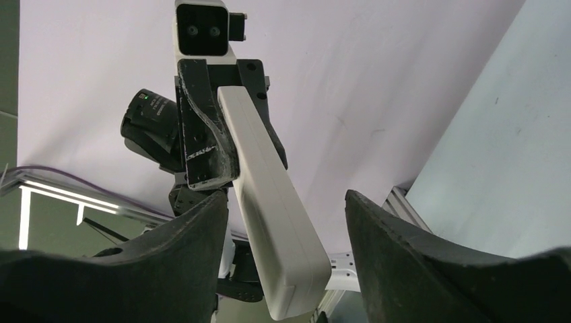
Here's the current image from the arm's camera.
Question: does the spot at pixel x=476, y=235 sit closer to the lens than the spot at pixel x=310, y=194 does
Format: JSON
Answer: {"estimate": true}

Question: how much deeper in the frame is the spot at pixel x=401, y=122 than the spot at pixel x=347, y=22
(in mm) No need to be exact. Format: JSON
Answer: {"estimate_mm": 93}

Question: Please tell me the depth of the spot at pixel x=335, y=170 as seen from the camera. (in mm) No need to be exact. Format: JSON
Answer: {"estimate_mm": 759}

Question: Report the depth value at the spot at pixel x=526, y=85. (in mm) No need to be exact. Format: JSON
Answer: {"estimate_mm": 487}

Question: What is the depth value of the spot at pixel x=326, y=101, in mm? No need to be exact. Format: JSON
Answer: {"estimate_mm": 684}

